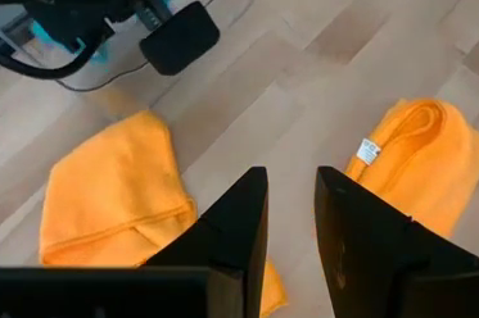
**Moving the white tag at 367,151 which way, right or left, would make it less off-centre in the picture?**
Left

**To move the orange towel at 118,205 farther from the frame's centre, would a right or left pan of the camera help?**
Right

